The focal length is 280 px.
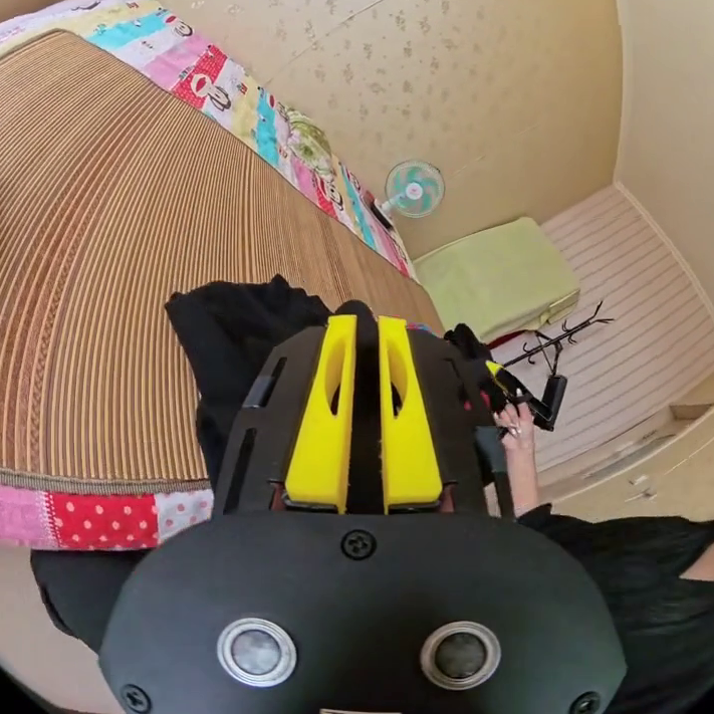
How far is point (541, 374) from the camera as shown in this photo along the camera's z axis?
92.64 inches

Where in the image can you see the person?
(690, 575)

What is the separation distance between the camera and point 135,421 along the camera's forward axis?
0.873ft

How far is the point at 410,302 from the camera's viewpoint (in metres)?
1.39

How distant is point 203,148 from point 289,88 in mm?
1012

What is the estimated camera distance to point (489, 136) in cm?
146.8

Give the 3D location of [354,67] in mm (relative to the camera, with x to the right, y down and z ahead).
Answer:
(-37, -1494, 979)

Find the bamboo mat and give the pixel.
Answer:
(65, 234)

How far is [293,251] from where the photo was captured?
0.72 metres

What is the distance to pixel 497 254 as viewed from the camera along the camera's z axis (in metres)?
2.35

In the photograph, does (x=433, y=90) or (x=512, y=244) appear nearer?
(x=433, y=90)

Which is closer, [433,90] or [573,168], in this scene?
[433,90]

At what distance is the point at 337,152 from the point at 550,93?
161.2 centimetres

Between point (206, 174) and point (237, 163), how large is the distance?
0.18 meters

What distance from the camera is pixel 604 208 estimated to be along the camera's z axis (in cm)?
205.7

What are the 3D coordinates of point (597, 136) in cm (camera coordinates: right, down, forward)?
(211.9, -187.5, 139.7)

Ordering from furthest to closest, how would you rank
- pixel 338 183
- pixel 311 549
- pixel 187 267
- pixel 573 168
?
1. pixel 573 168
2. pixel 338 183
3. pixel 187 267
4. pixel 311 549

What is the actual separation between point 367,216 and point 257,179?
0.92 metres

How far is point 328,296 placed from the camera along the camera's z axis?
2.534 feet

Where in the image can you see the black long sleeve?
(231,334)
